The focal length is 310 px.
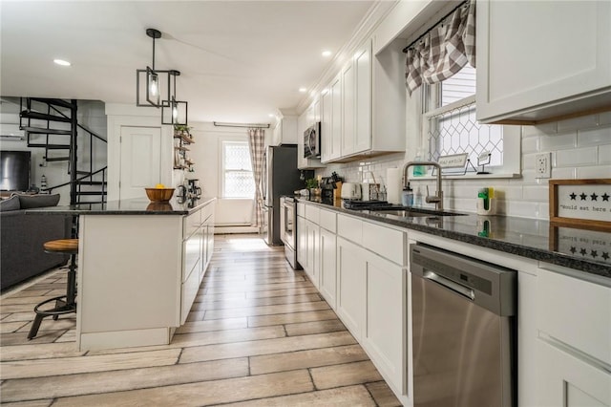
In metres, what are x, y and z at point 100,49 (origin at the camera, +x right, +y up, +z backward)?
(-2.19, 1.65, -3.35)

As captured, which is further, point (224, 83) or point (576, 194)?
point (224, 83)

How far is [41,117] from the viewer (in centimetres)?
536

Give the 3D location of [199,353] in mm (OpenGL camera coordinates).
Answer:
(-677, -956, -1996)

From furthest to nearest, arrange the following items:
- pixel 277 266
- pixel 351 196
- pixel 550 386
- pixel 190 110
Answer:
pixel 190 110 > pixel 277 266 > pixel 351 196 > pixel 550 386

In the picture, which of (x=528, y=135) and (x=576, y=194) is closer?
(x=576, y=194)

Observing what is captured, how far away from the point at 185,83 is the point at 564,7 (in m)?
4.34

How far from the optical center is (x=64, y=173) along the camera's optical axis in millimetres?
6168

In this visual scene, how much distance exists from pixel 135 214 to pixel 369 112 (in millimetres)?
1959

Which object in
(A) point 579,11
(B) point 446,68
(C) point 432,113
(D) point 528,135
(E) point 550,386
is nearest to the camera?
(E) point 550,386

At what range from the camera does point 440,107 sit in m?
2.28

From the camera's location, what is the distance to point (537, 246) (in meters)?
0.81

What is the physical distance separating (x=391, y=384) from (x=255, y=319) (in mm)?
1275

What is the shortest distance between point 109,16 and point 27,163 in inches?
190

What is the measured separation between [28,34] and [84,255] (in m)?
2.56

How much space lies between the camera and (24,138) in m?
6.05

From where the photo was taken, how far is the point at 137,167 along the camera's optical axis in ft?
18.9

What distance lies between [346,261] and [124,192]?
5.11 meters

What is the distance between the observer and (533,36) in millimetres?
1133

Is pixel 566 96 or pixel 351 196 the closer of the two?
pixel 566 96

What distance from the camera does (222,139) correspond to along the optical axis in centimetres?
716

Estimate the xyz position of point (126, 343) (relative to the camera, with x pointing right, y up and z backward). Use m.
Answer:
(-1.19, -0.93, -2.09)

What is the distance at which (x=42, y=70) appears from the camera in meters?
4.01
